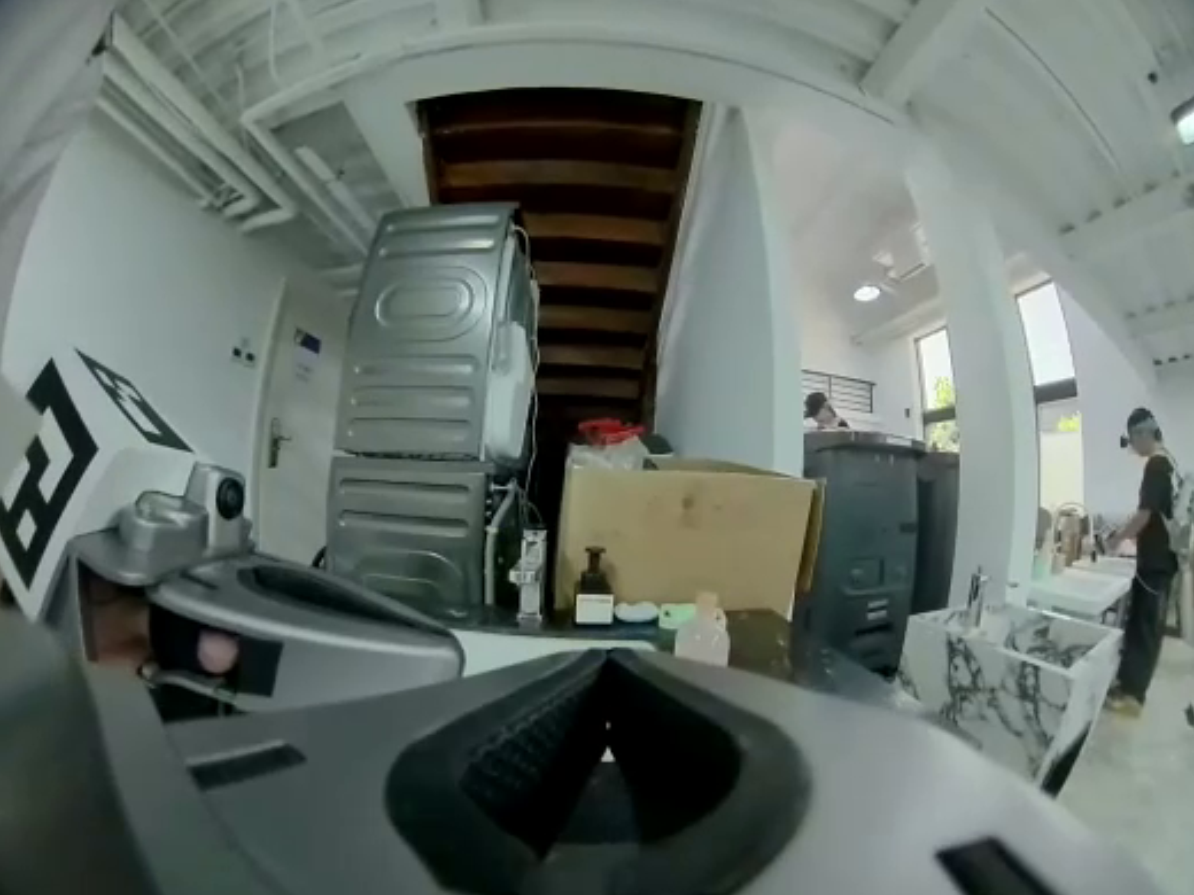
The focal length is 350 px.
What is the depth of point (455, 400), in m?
0.897
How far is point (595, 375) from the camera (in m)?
2.447
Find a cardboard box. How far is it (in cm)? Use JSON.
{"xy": [680, 526], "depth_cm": 65.5}
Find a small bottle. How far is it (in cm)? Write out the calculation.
Position in the image: (593, 593)
Edge pixels: (594, 547), (594, 625)
Span in the image = 625 − 547 = 78 px
Actual span ≈ 13.8 cm
Depth = focal length × actual span ÷ span in the image = 350 × 13.8 ÷ 78 = 61.9 cm
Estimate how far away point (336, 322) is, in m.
2.273
